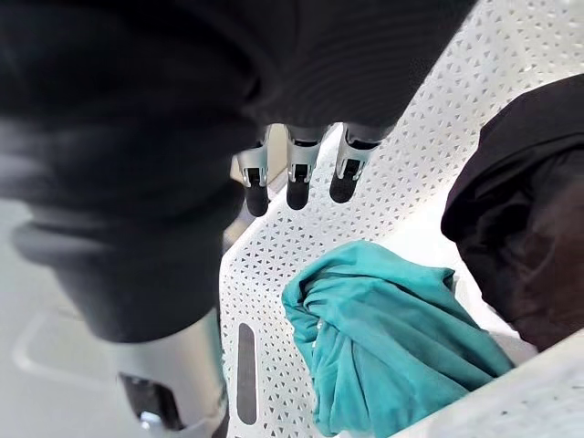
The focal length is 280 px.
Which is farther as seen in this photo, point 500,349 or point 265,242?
point 265,242

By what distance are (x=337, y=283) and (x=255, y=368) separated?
13.5 cm

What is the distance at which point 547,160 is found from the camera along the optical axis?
159mm

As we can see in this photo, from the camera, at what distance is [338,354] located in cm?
25.3

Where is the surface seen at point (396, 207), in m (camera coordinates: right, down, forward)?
(0.118, -0.024, 0.292)

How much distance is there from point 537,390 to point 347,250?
171mm

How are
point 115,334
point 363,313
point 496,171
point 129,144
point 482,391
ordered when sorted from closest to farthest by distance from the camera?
1. point 129,144
2. point 115,334
3. point 482,391
4. point 496,171
5. point 363,313

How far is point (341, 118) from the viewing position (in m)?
0.071

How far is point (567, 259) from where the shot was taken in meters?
0.140

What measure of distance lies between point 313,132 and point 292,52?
66mm

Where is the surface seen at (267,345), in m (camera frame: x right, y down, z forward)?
(-0.020, 0.134, 0.319)

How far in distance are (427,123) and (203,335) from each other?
0.276 m

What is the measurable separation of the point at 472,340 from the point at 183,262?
0.238 metres

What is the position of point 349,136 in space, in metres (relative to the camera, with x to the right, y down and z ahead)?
(0.026, -0.038, 0.111)

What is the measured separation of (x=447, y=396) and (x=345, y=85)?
0.218 metres

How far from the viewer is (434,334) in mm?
222

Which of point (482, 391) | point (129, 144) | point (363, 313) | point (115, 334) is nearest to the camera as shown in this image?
point (129, 144)

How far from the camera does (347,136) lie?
11.3 cm

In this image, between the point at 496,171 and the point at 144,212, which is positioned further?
the point at 496,171

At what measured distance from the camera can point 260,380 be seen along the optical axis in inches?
11.58

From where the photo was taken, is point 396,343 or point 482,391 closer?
point 482,391

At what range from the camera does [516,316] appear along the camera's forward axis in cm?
19.8

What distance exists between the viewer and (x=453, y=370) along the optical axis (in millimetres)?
202
